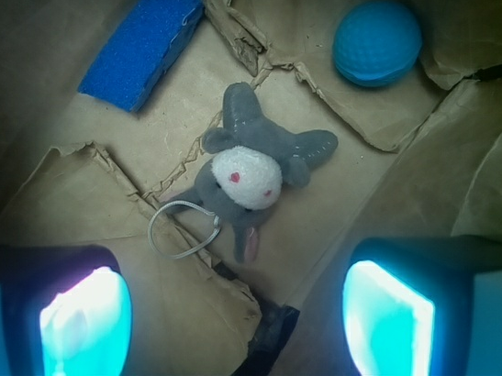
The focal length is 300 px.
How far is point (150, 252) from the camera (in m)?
0.162
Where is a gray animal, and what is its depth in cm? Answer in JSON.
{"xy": [253, 169], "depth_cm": 12.5}
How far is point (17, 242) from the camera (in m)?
0.161
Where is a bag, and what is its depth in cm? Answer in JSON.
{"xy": [340, 202], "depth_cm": 16.3}
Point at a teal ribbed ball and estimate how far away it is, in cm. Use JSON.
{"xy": [375, 43], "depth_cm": 12.9}
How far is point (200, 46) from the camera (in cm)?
16.9
